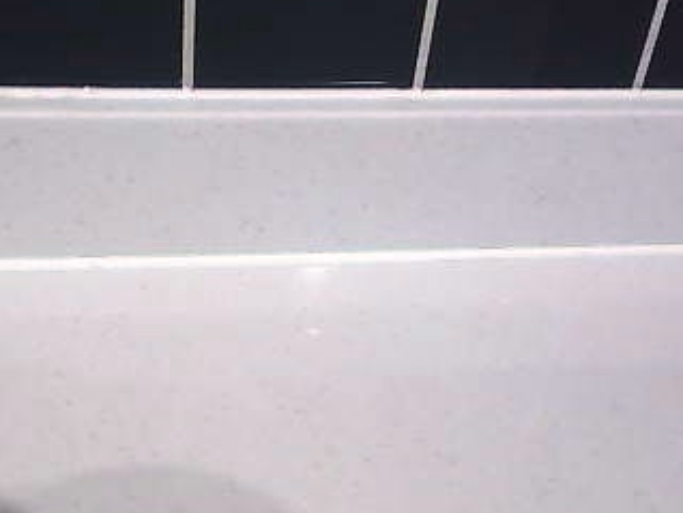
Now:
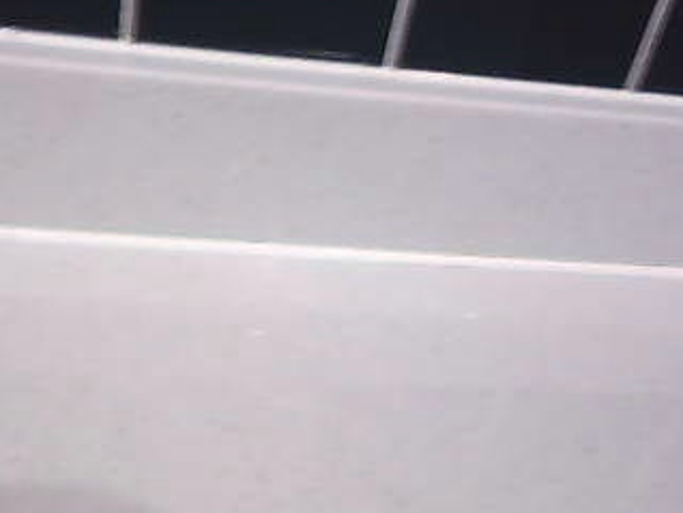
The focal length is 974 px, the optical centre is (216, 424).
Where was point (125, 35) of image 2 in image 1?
[187, 84]
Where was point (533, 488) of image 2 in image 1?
[567, 445]
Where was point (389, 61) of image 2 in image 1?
[418, 84]
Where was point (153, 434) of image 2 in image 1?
[234, 421]
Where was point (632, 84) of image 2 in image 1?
[639, 83]
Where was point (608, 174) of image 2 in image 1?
[623, 165]
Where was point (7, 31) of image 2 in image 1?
[87, 90]
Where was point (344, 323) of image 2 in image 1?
[393, 316]
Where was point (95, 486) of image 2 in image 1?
[190, 465]
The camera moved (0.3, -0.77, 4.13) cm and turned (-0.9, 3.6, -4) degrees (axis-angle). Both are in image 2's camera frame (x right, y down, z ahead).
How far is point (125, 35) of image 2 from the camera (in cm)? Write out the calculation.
Match in image 1: (187, 84)
Lens distortion: small
With the camera's turn undone = (187, 84) rotated by (0.9, -3.6, 4) degrees = (150, 62)
Parallax in y = 62 - 35 = 27 px
Pixels from centre = 62 - 424 = -362 px
Depth = (focal length × move down - pixels from centre × move ahead) / parallax = (974 × (-0.77) - (-362) × 4.13) / 27 = (-749.98 - (-1495.06)) / 27 = 745.08 / 27 = 27.6 cm
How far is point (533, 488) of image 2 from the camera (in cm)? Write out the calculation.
Match in image 1: (567, 445)
Lens distortion: small
With the camera's turn undone = (567, 445) rotated by (0.9, -3.6, 4) degrees = (497, 451)
Parallax in y = 451 - 488 = -37 px
Pixels from centre = 451 - 424 = 27 px
Depth = (focal length × move down - pixels from centre × move ahead) / parallax = (974 × (-0.77) - 27 × 4.13) / (-37) = (-749.98 - 111.51) / (-37) = -861.49 / (-37) = 23.3 cm
